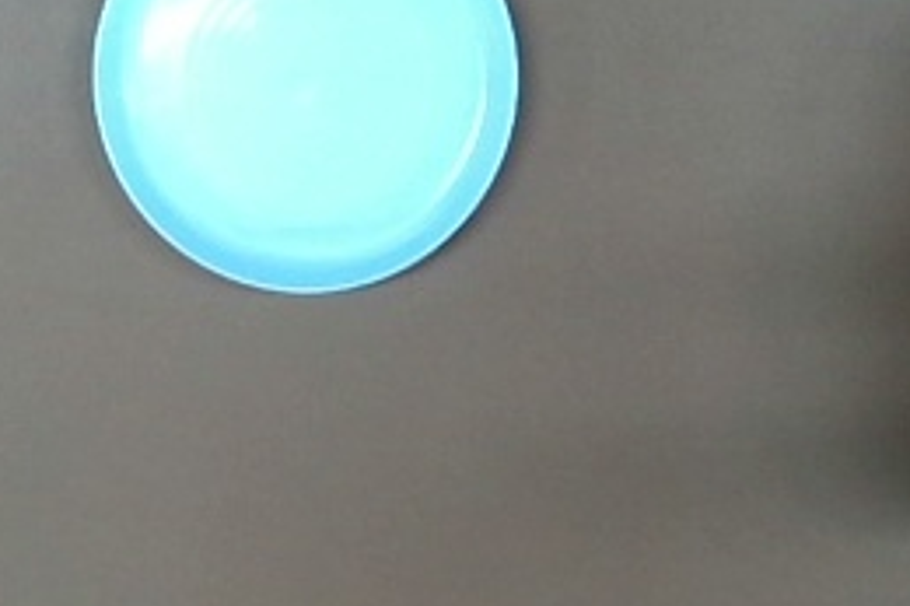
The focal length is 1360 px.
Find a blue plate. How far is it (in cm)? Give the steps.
Location: (309, 29)
Edge pixels: (96, 77), (516, 77)
Size in pixels = 516 - 96 = 420 px
Actual size: about 18.4 cm
Depth = focal length * actual size / size in pixels = 1360 * 18.4 / 420 = 59.6 cm
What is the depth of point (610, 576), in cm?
64.9
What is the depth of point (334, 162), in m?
0.610
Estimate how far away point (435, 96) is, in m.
0.601
